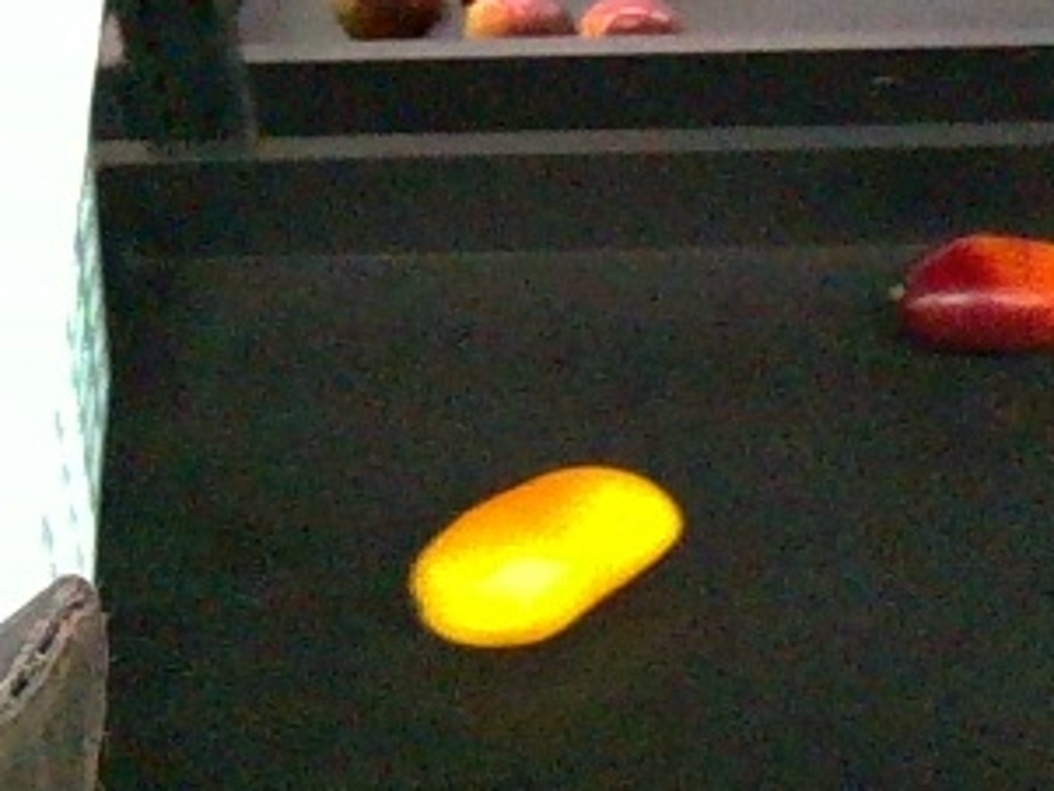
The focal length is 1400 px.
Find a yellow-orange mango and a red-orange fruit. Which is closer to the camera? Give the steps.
Yellow-orange mango: pixel (544, 551), depth ≈ 57.4 cm
Red-orange fruit: pixel (1006, 292), depth ≈ 72.6 cm
Depths: 57.4 < 72.6
Closer to the camera: yellow-orange mango
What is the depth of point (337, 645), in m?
0.530
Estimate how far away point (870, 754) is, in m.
0.551
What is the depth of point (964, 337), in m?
0.733
